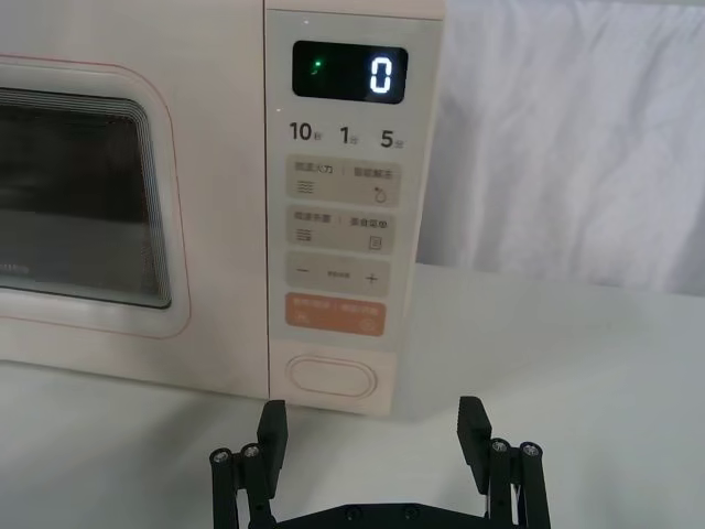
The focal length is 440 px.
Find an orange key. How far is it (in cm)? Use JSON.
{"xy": [336, 314], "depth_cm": 25.2}
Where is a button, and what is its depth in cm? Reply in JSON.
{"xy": [329, 377], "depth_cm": 27.4}
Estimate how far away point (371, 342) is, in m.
0.26
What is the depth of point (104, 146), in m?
0.23
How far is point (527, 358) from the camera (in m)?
0.38
